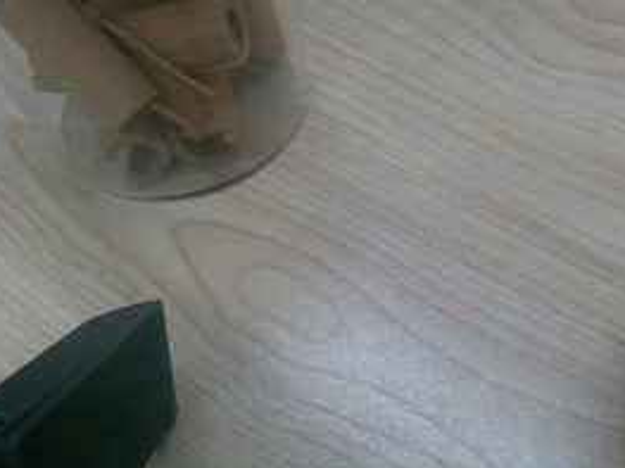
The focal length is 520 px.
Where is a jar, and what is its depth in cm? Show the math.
Position in the image: (155, 86)
Opposite edges: (13, 98), (305, 98)
Size in the image = 305 − 13 = 292 px
True size ≈ 6.0 cm
Depth = focal length × true size ÷ size in the image = 520 × 6.0 ÷ 292 = 10.7 cm
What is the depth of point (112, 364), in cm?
6.6
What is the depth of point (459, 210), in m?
0.117
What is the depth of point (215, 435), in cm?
9.4
